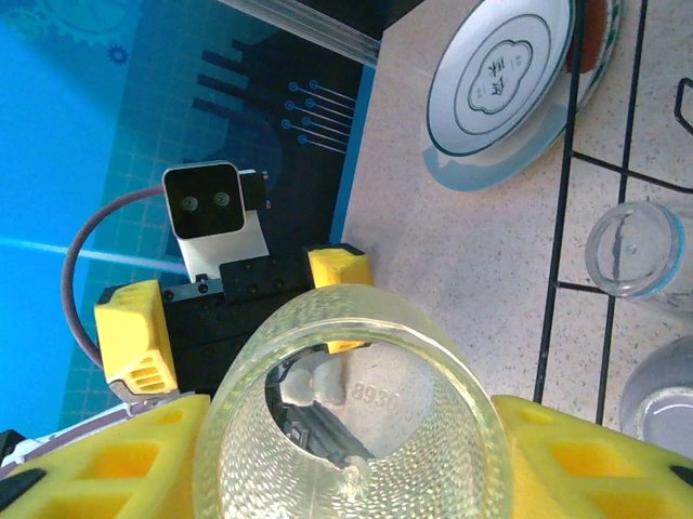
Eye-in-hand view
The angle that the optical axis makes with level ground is 26°.
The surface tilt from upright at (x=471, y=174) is 78°.
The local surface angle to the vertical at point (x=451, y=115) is 64°.
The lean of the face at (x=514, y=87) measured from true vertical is 88°.
